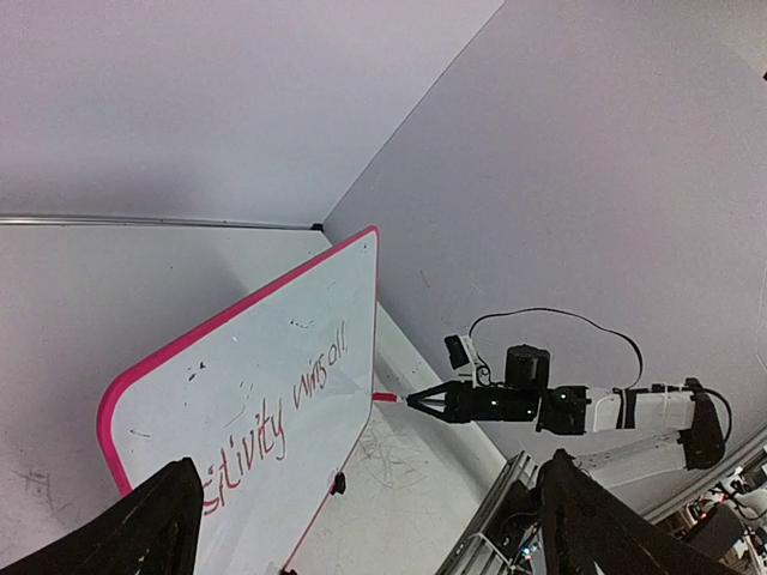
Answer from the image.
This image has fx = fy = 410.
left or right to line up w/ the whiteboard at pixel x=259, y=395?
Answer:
left
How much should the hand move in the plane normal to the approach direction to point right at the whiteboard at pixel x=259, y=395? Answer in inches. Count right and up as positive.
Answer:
(-3.2, -4.1)
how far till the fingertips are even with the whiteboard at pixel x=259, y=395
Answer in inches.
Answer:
5.9
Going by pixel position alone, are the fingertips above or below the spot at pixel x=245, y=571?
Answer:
above
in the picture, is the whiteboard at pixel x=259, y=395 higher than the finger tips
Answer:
yes
